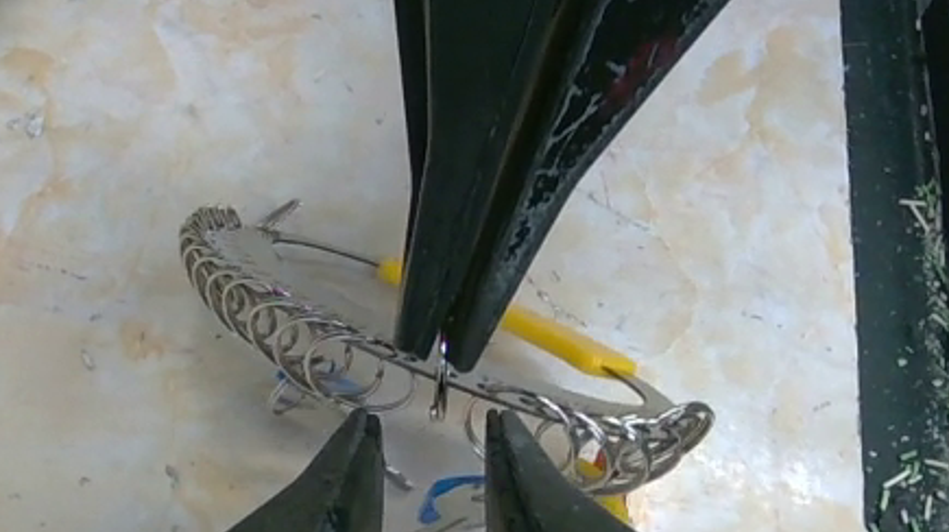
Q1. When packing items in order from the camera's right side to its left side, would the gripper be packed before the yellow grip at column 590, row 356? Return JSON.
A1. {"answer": "no"}

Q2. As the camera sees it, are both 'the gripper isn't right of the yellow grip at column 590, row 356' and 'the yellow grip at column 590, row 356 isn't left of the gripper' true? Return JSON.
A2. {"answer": "yes"}

